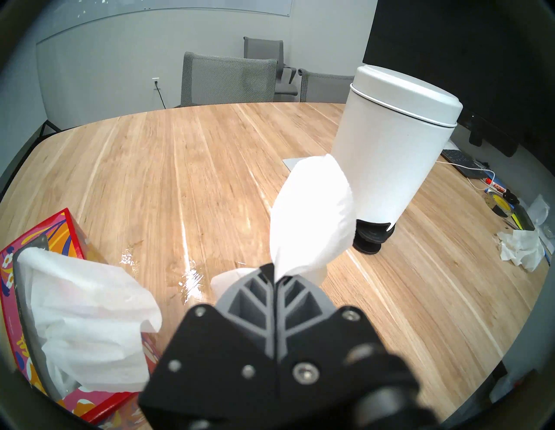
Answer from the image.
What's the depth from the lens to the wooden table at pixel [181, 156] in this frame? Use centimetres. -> 52.5 centimetres
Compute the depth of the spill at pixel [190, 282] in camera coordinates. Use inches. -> 11.6 inches
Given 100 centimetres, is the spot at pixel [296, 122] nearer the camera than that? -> yes
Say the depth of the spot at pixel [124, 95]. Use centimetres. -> 198.1 centimetres
